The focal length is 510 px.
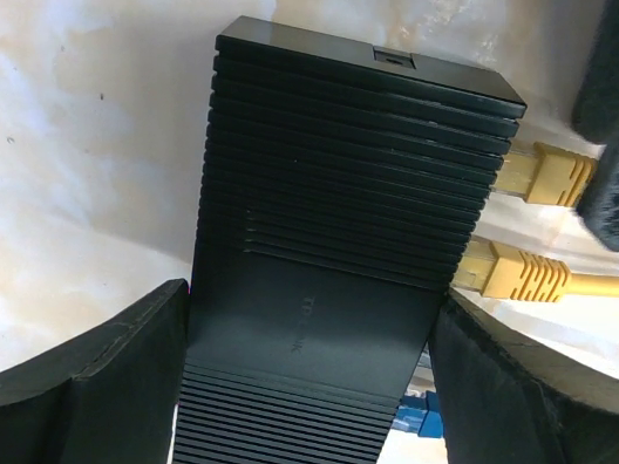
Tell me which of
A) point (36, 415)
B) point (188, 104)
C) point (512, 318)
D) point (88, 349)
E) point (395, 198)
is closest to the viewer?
point (36, 415)

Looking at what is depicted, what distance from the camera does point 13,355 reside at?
18.8 centimetres

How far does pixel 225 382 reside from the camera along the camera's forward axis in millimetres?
145

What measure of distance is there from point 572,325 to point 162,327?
126 millimetres

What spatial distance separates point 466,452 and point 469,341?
0.025 meters

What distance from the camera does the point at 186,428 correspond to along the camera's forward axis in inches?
6.08

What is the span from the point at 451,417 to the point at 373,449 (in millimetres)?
38

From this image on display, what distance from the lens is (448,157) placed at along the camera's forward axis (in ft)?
0.359

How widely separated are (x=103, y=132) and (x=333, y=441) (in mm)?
112

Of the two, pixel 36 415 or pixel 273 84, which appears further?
pixel 273 84

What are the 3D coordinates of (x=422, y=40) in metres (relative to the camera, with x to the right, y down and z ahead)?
(0.028, -0.047, 0.124)

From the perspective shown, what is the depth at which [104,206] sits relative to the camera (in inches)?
6.07

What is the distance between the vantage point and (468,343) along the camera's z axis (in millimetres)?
110

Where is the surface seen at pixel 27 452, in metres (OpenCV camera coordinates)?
(-0.036, 0.028, 0.064)

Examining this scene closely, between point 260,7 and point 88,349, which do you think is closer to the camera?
point 88,349

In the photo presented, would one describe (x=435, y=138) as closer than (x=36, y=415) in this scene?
No

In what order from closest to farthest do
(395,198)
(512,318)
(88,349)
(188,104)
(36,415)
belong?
(36,415)
(88,349)
(395,198)
(188,104)
(512,318)

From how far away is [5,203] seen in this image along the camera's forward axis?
0.514 feet

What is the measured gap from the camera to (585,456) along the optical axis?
0.209ft

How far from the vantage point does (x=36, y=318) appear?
0.178 meters

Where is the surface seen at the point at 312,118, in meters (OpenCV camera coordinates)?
(0.001, -0.024, 0.107)

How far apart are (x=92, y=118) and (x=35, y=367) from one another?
79mm
